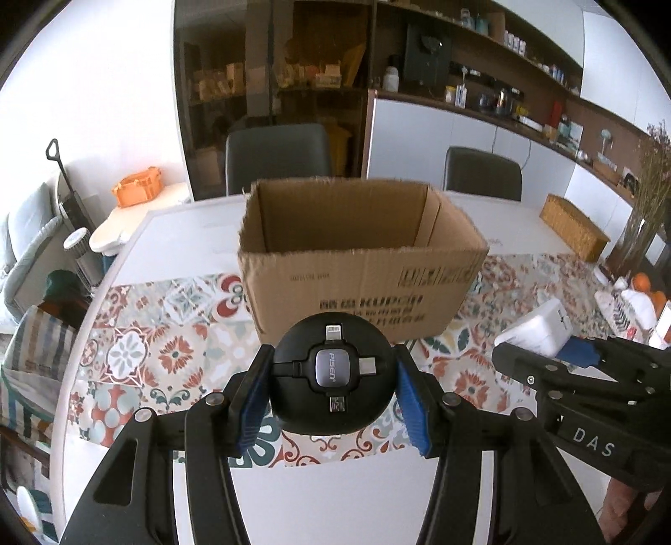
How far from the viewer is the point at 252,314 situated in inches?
9.48

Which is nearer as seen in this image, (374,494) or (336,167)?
(374,494)

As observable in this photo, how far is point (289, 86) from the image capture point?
863 mm

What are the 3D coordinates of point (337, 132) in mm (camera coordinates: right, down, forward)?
(23, -723, 1072)

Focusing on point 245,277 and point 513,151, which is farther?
point 513,151

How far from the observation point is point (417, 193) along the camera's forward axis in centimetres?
32.1

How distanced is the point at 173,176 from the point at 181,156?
0.447 m

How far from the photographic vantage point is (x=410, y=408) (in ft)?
0.272

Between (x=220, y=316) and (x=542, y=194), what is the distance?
1.851 meters

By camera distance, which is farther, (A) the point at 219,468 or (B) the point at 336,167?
(B) the point at 336,167

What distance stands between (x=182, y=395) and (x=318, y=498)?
190 mm

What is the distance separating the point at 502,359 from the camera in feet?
0.421

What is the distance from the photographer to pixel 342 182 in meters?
0.300

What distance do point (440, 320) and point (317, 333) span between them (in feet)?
0.758

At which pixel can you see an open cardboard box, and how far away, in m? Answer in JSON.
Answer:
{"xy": [356, 260], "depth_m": 0.205}

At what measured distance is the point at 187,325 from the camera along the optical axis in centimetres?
31.8

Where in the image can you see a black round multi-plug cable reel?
[333,373]

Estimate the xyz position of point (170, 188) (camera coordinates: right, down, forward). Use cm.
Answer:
(-97.0, -57.9, 124.4)

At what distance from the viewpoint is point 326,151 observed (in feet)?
2.804
